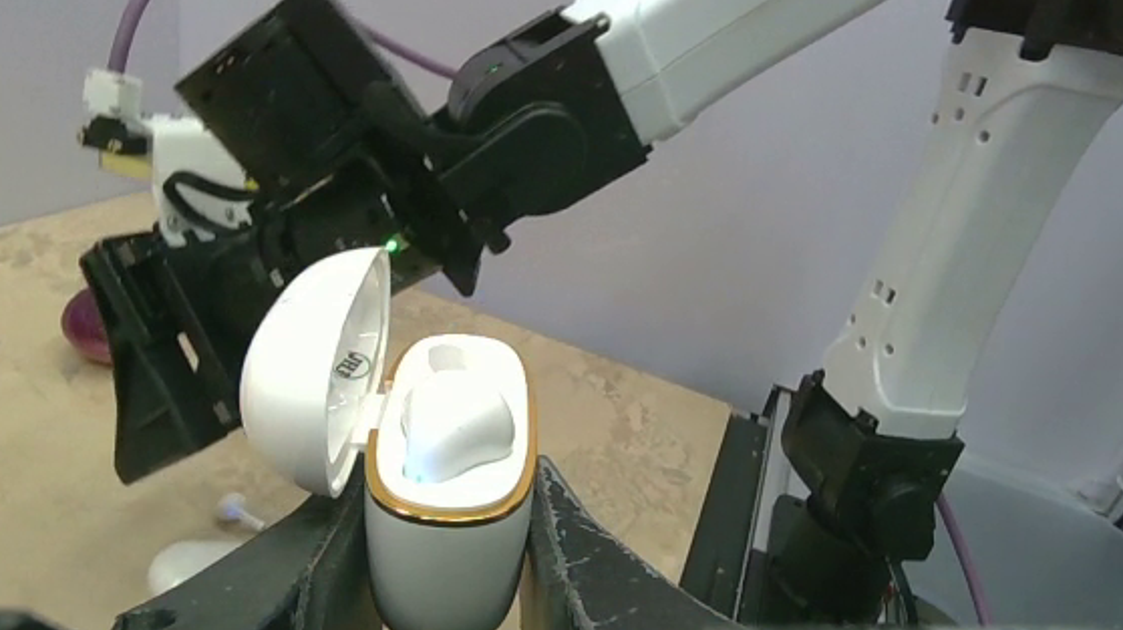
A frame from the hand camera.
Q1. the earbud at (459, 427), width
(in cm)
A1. 1.5 centimetres.

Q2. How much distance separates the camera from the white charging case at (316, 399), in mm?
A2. 95 millimetres.

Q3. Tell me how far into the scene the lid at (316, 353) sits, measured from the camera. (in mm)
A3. 99 millimetres.

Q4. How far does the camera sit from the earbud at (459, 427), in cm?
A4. 10.0 centimetres.

